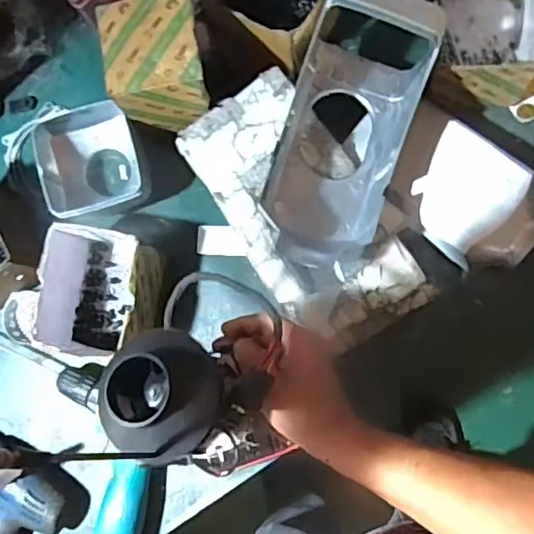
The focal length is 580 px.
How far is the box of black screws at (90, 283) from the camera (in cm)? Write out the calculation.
Opposite edges: (97, 228), (97, 360)
True size ≈ 15.6 cm
Size in the image = 360 − 228 = 132 px
Depth = focal length × true size ÷ size in the image = 580 × 15.6 ÷ 132 = 68.5 cm
